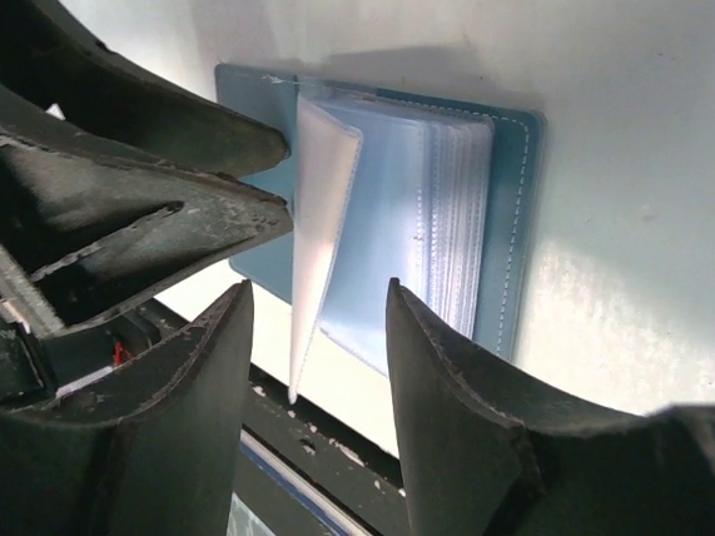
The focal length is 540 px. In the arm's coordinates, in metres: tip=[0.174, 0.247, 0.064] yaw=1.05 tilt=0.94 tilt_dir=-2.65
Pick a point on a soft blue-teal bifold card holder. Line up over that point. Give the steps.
Soft blue-teal bifold card holder: at (431, 159)
Where the gripper would land: (397, 260)
Error right in the image ~ 0.007 m
Error up in the image ~ 0.033 m
Image right, in the arm's axes = (cos(yaw), sin(yaw)) = (cos(1.05), sin(1.05)) = (0.498, 0.867)
Image up, in the arm's axes = (-sin(yaw), cos(yaw)) = (-0.867, 0.498)
Move = error right * image right + error up * image up = 0.007 * (0.498, 0.867) + 0.033 * (-0.867, 0.498) = (-0.025, 0.023) m
Target = tip + move = (0.174, 0.247) + (-0.025, 0.023) = (0.149, 0.270) m
Distance to move = sqrt((-0.025)**2 + 0.023**2) = 0.034 m
Lined up already (within 0.02 m)? 0.034 >= 0.02, so no
